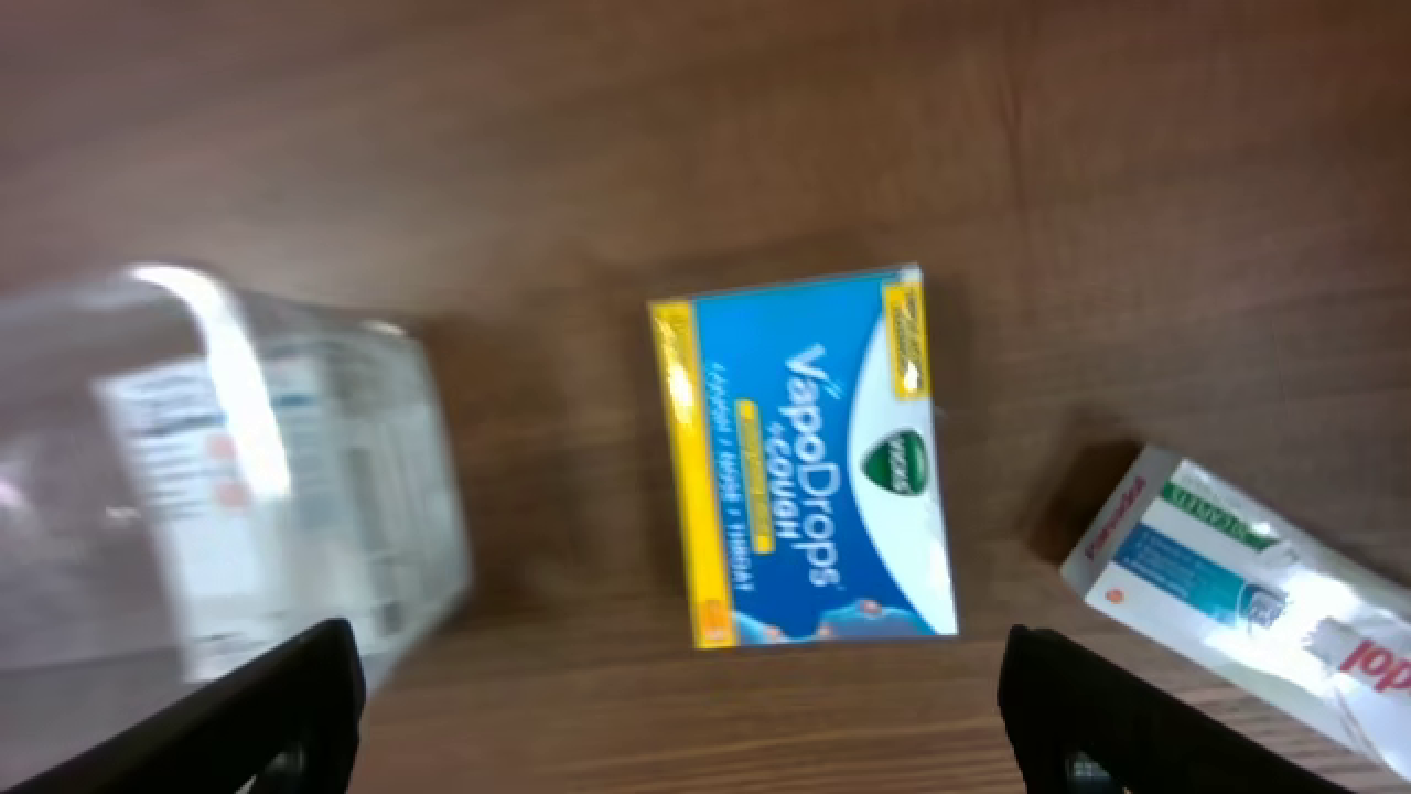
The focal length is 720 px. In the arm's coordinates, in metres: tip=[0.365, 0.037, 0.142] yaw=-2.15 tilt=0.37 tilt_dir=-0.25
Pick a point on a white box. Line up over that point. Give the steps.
White box: pixel (1193, 565)
Where the gripper would land: (752, 478)
Gap right in the image ~ 0.126 m
Gap up in the image ~ -0.021 m
Image right, in the arm's axes = (cos(yaw), sin(yaw)) = (cos(-2.15), sin(-2.15)) = (-0.547, -0.837)
Image up, in the arm's axes = (-sin(yaw), cos(yaw)) = (0.837, -0.547)
Move = gap right * image right + gap up * image up = 0.126 * (-0.547, -0.837) + (-0.021) * (0.837, -0.547) = (-0.086, -0.094) m
New position = tip + move = (0.365, 0.037) + (-0.086, -0.094) = (0.279, -0.057) m
Distance to move = sqrt((-0.086)**2 + (-0.094)**2) = 0.127 m
Lined up before the move (within 0.02 m)? 0.127 >= 0.02, so no
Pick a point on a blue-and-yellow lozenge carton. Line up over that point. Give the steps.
Blue-and-yellow lozenge carton: pixel (796, 367)
Where the gripper would land: (752, 478)
Gap right in the image ~ 0.013 m
Gap up in the image ~ 0.033 m
Image right, in the arm's axes = (cos(yaw), sin(yaw)) = (cos(-2.15), sin(-2.15)) = (-0.547, -0.837)
Image up, in the arm's axes = (-sin(yaw), cos(yaw)) = (0.837, -0.547)
Move = gap right * image right + gap up * image up = 0.013 * (-0.547, -0.837) + 0.033 * (0.837, -0.547) = (0.021, -0.029) m
New position = tip + move = (0.365, 0.037) + (0.021, -0.029) = (0.386, 0.008) m
Distance to move = sqrt(0.021**2 + (-0.029)**2) = 0.036 m
Lined up before the move (within 0.02 m)? 0.036 >= 0.02, so no
